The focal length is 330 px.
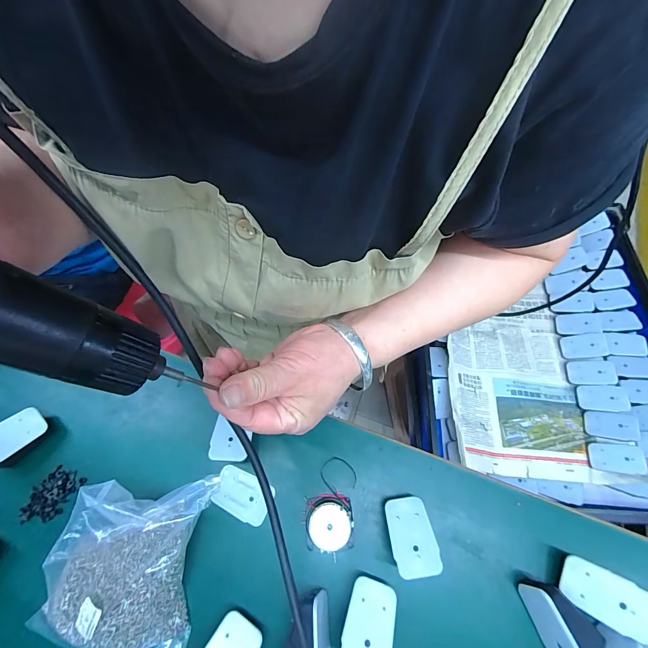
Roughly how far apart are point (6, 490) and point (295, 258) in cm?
46.7

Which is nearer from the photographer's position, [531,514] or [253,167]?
[253,167]

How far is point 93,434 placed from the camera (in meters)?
0.425

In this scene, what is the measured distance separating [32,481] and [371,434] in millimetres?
411

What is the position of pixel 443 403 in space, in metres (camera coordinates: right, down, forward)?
(0.216, 0.142, 0.599)

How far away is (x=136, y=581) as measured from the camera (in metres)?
0.310

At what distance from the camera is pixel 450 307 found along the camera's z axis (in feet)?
0.859

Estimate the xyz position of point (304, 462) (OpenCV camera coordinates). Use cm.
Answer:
(-2.3, 16.6, 39.9)

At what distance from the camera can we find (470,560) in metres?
0.358

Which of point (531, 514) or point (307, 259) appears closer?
point (307, 259)

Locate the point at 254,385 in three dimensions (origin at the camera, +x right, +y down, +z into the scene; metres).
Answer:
(-0.043, 0.038, 0.205)

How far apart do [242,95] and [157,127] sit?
5.5cm

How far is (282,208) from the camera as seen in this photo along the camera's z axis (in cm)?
19.5

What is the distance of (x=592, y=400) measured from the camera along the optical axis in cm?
57.1

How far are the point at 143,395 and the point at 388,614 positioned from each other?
1.224 ft

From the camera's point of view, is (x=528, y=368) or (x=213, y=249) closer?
(x=213, y=249)

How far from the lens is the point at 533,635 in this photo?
32.5 cm

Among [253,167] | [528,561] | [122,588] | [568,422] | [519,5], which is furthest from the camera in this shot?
[568,422]

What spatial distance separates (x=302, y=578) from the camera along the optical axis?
343 mm

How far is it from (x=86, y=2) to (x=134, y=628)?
447 mm

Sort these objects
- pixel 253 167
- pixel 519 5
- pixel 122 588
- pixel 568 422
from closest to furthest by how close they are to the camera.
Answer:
pixel 519 5, pixel 253 167, pixel 122 588, pixel 568 422

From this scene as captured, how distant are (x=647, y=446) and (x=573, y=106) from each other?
0.638 meters

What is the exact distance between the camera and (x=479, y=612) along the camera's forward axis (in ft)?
1.106
